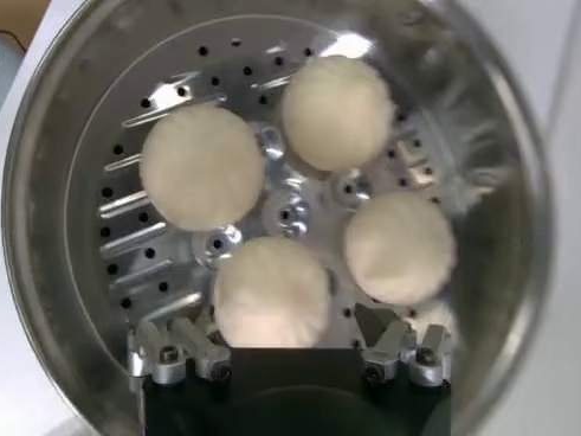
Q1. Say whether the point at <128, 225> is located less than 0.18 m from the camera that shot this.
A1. No

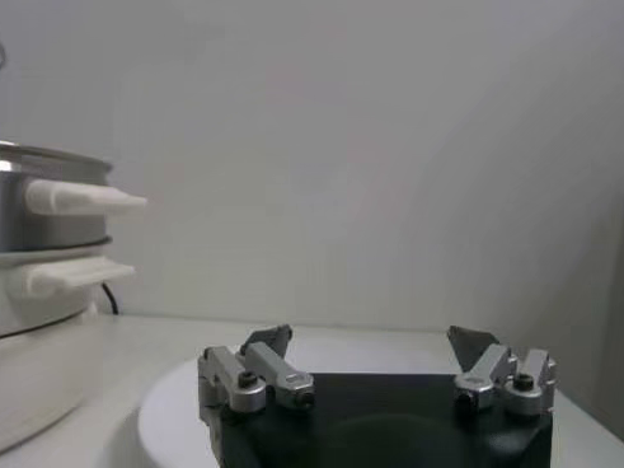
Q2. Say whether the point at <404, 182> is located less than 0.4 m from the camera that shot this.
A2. No

